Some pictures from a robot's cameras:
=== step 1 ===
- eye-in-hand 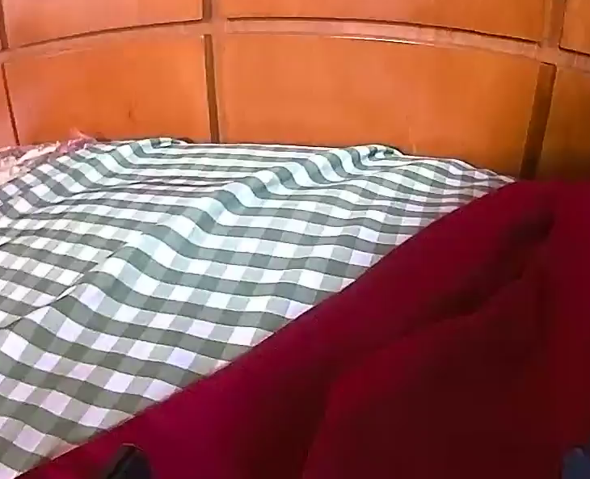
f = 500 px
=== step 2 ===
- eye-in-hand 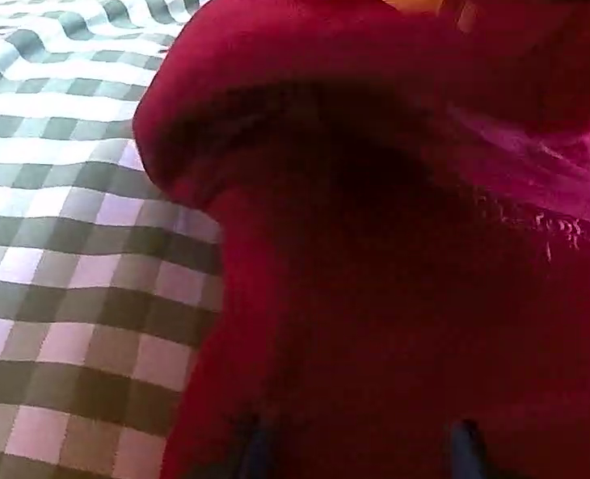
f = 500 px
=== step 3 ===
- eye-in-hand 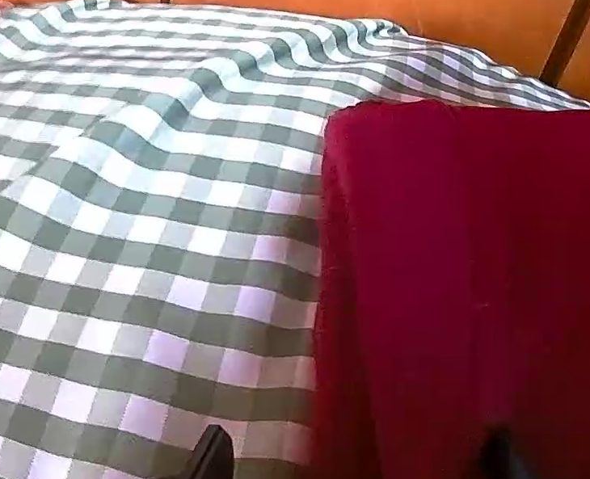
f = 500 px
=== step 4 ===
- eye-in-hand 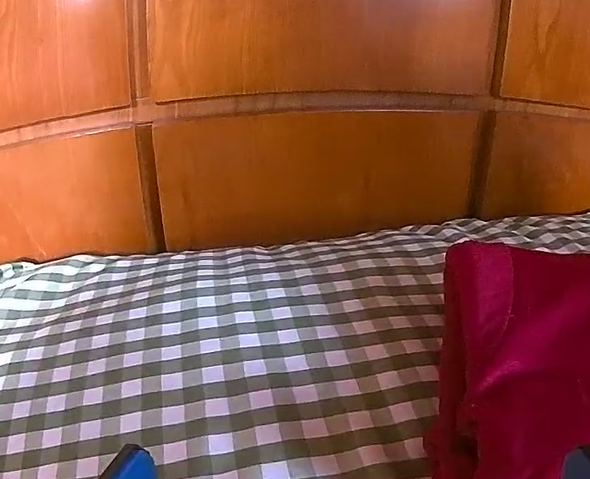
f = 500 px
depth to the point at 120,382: 0.323 m.
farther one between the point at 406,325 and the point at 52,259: The point at 52,259.
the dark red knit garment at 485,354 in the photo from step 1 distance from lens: 0.235 m.
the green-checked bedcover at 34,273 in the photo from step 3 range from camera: 0.192 m.
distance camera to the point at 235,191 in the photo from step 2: 0.178 m.
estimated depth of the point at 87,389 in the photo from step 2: 0.116 m.
